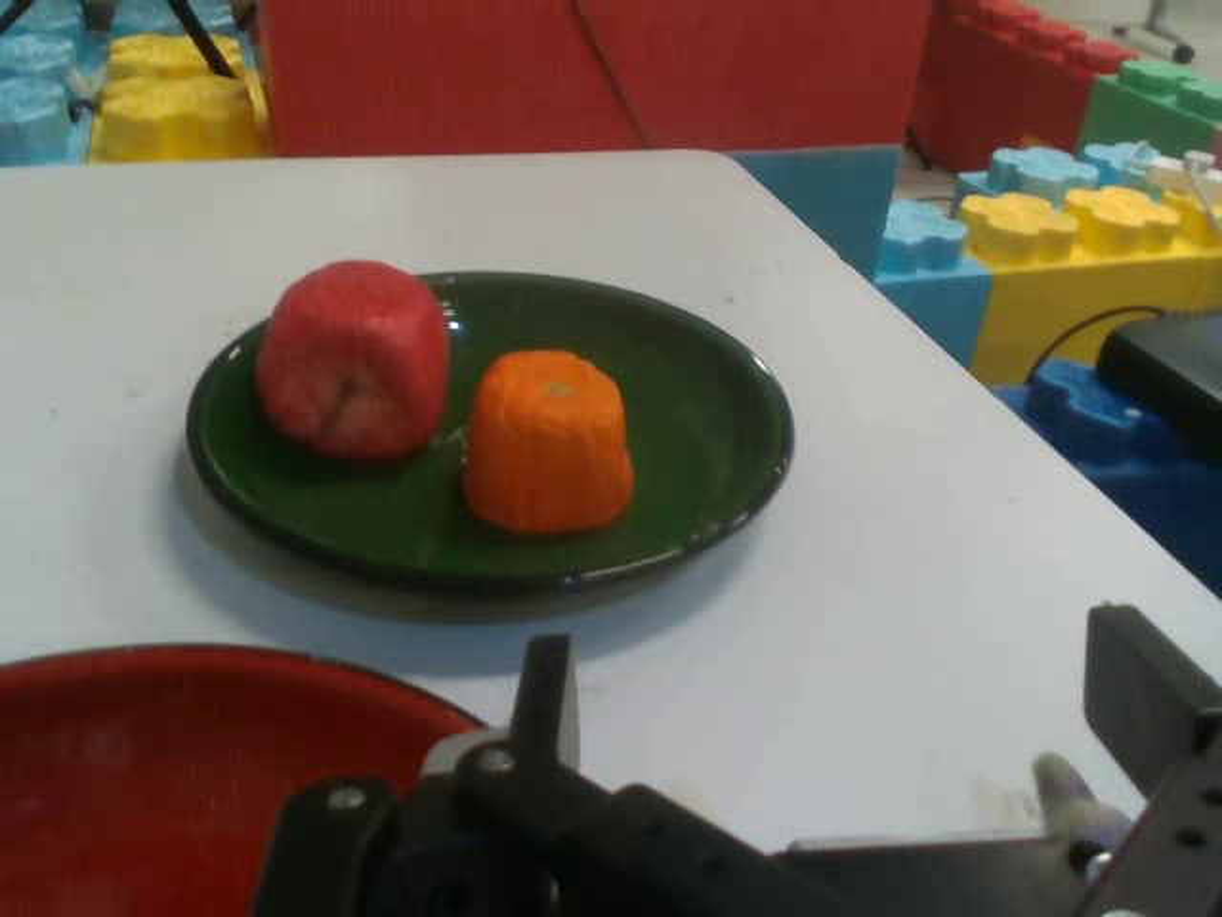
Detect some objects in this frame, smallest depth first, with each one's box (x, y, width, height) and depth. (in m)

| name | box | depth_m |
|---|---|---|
| red plate | [0, 646, 477, 271] | 0.296 |
| red apple | [256, 262, 193, 198] | 0.412 |
| green plate | [187, 273, 607, 319] | 0.466 |
| light blue toy block | [0, 78, 71, 88] | 0.915 |
| red toy block | [260, 0, 382, 157] | 0.945 |
| yellow toy block | [101, 75, 162, 87] | 0.949 |
| light blue toy block | [995, 361, 227, 235] | 0.958 |
| light blue toy block | [0, 32, 76, 50] | 1.034 |
| red toy block | [577, 0, 353, 151] | 1.047 |
| yellow toy block | [107, 34, 137, 50] | 1.076 |
| light blue toy block | [733, 145, 168, 134] | 1.159 |
| light blue toy block | [874, 201, 119, 166] | 1.267 |
| yellow toy block | [960, 187, 262, 197] | 1.355 |
| light blue toy block | [953, 147, 147, 65] | 1.469 |
| light blue toy block | [1083, 141, 76, 50] | 1.524 |
| green toy block | [1079, 59, 143, 98] | 1.942 |
| red toy block | [913, 0, 225, 172] | 2.319 |

